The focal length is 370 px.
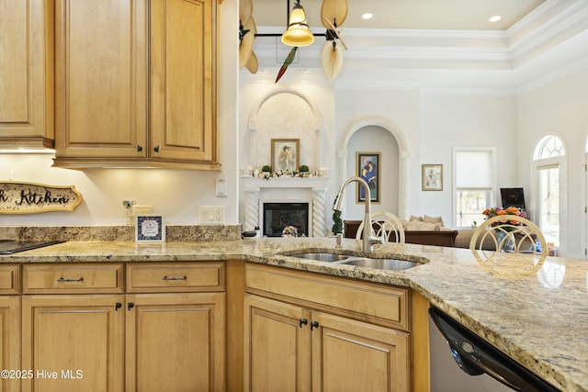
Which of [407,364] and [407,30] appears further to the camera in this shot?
[407,30]

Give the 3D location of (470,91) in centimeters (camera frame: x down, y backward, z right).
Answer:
(-216, -765, 365)

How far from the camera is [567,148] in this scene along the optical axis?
20.6 ft

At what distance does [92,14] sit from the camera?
2.17 meters

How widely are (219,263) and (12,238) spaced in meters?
1.50

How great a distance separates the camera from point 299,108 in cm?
678

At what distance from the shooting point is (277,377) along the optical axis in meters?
1.75

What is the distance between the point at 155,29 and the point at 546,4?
5.60 meters

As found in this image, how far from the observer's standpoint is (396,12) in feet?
18.0

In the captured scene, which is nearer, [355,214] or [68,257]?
[68,257]

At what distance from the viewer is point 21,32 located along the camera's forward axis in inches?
82.4

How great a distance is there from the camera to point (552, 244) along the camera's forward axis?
6.39 m

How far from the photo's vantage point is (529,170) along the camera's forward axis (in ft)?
23.9

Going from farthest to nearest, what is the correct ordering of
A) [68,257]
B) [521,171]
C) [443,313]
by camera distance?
[521,171] > [68,257] > [443,313]

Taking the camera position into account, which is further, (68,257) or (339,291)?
(68,257)

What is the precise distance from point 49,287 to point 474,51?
22.5 feet

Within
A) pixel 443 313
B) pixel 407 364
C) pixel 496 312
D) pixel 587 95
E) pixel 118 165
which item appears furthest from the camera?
pixel 587 95

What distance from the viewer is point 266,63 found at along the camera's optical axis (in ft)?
21.6

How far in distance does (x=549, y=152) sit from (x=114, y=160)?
742cm

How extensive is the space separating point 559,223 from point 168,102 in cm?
698

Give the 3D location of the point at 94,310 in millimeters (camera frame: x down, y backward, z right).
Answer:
(584, -1883, -1015)

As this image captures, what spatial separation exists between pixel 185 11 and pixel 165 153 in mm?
899

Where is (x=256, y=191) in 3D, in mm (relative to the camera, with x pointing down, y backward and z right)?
(-82, -6594, -662)
